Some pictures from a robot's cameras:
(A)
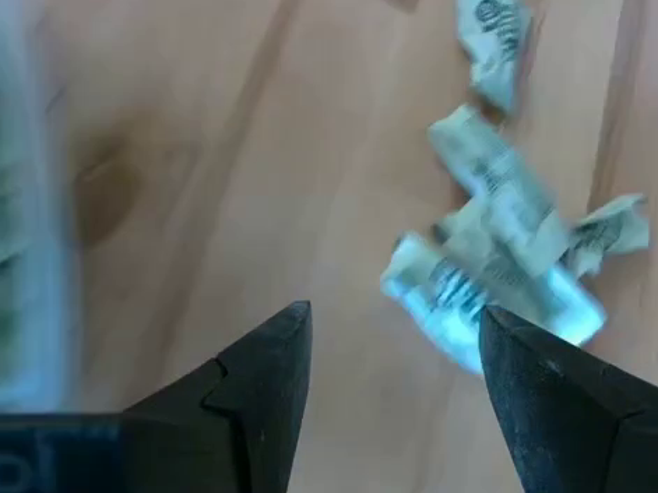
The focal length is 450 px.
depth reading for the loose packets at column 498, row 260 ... 0.144 meters
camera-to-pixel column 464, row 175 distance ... 0.150 meters
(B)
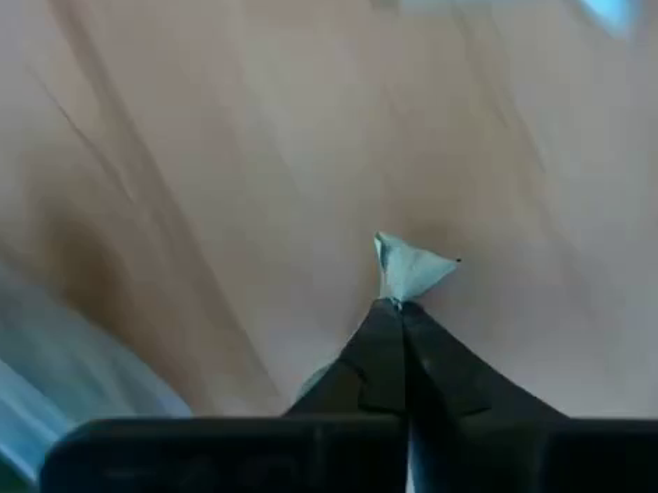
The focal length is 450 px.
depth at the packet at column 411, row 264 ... 0.105 meters
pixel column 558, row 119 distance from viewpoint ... 0.098 meters
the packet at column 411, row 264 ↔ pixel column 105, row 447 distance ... 0.079 meters
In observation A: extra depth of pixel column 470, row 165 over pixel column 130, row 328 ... 0.027 meters
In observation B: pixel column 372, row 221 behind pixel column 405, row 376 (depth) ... 0.030 meters
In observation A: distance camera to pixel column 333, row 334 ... 0.135 meters
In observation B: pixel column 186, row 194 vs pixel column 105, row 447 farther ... pixel column 186, row 194
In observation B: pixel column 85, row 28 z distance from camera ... 0.116 meters
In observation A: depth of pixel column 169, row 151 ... 0.132 meters
